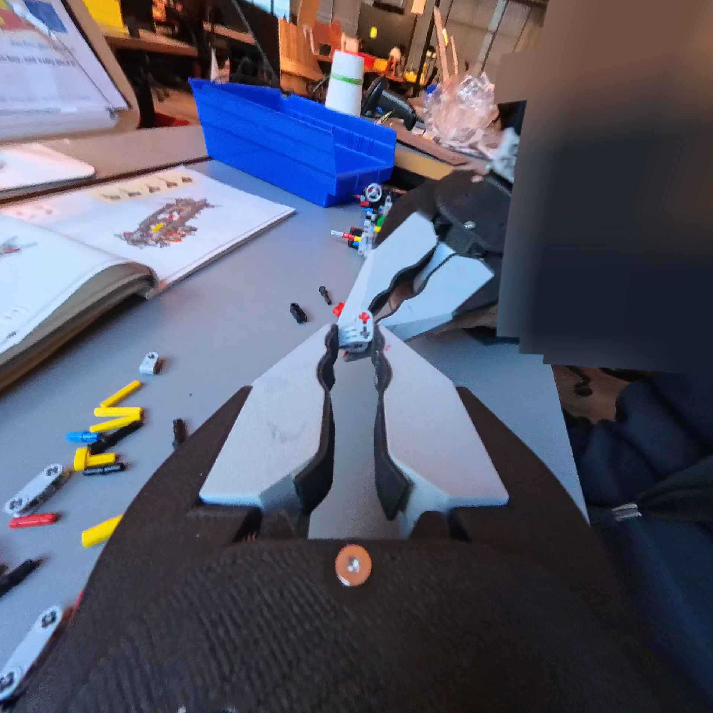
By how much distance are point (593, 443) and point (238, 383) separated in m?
0.288

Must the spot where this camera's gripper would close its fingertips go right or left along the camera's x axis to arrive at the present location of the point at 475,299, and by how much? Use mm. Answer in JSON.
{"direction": "right", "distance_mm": 68}

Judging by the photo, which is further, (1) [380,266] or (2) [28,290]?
(2) [28,290]

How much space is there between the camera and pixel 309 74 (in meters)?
2.453

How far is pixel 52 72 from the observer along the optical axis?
314mm

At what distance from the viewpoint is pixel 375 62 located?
4.221 metres

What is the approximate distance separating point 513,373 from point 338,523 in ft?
0.703

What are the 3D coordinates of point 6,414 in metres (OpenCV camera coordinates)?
(-0.196, 0.033, 0.167)

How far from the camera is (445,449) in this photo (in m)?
0.074

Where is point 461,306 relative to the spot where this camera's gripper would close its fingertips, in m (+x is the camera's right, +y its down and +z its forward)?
(0.059, -0.013, 0.014)

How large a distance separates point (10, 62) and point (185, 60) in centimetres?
252.6

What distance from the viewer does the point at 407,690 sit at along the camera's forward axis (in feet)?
0.125

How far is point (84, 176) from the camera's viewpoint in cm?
38.4

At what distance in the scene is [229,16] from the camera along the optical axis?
2.656 metres

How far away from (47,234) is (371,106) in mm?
875

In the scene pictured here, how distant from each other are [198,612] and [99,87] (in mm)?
549

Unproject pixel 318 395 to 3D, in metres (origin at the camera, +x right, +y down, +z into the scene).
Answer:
(-0.011, 0.012, 0.091)

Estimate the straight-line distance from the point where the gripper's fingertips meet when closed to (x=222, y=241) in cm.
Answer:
26.5

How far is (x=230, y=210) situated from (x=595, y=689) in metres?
0.474

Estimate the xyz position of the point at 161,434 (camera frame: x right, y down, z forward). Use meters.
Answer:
(-0.116, 0.046, 0.177)

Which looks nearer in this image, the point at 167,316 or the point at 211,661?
the point at 211,661

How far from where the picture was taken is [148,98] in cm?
175.8

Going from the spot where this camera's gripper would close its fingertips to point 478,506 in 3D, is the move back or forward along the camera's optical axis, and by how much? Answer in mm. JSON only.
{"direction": "back", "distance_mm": 89}

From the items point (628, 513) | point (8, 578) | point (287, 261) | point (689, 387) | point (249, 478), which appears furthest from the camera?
point (287, 261)

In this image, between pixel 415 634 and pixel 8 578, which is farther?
pixel 8 578

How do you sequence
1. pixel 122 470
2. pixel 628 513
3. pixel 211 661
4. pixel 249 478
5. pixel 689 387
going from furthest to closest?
pixel 689 387 > pixel 628 513 > pixel 122 470 > pixel 249 478 > pixel 211 661

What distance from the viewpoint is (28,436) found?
16.2 centimetres
